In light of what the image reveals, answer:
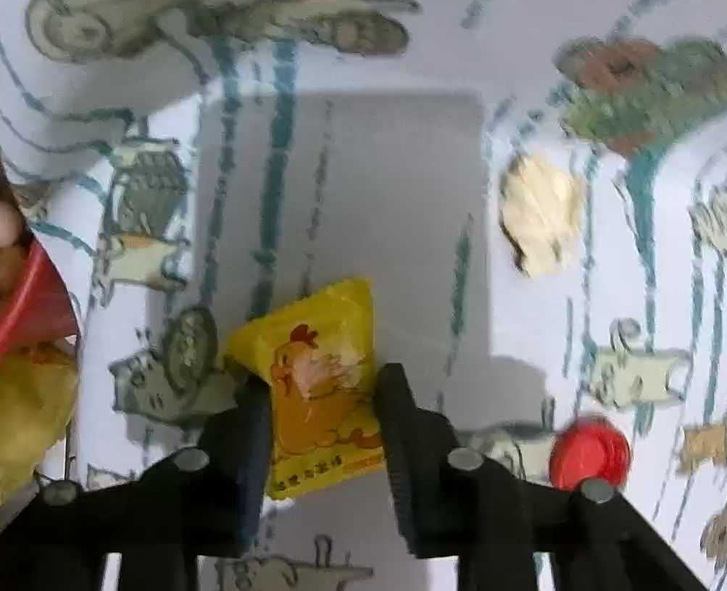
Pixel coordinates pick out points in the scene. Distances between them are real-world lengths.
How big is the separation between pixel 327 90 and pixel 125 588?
0.439 ft

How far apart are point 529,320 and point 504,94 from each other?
0.231 feet

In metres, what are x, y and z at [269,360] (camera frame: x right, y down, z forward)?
(-0.024, 0.017, 0.114)

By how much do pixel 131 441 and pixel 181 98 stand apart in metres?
0.113

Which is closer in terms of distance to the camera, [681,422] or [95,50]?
[95,50]

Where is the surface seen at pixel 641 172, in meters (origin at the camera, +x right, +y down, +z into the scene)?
(0.107, -0.044, 0.141)

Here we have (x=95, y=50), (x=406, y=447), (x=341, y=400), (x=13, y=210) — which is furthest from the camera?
(x=13, y=210)

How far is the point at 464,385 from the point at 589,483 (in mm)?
62

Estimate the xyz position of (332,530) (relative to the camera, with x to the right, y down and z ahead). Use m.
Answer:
(-0.009, 0.076, 0.128)

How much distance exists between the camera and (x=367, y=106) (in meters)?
0.129

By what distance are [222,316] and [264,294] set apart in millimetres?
14

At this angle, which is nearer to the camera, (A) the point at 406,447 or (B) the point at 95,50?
(B) the point at 95,50

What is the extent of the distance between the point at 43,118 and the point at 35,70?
0.021m

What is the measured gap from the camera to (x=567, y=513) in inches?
2.82

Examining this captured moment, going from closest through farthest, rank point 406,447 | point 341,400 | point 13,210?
point 406,447 → point 341,400 → point 13,210

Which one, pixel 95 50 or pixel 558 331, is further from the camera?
pixel 558 331

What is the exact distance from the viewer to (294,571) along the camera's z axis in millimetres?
126

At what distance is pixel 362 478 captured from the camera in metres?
0.130

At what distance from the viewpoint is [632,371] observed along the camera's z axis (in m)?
0.140

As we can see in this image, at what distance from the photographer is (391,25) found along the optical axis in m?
0.095

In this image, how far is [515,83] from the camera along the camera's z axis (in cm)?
10.8

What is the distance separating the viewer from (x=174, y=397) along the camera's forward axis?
12.7cm

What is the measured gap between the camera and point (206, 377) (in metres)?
0.128
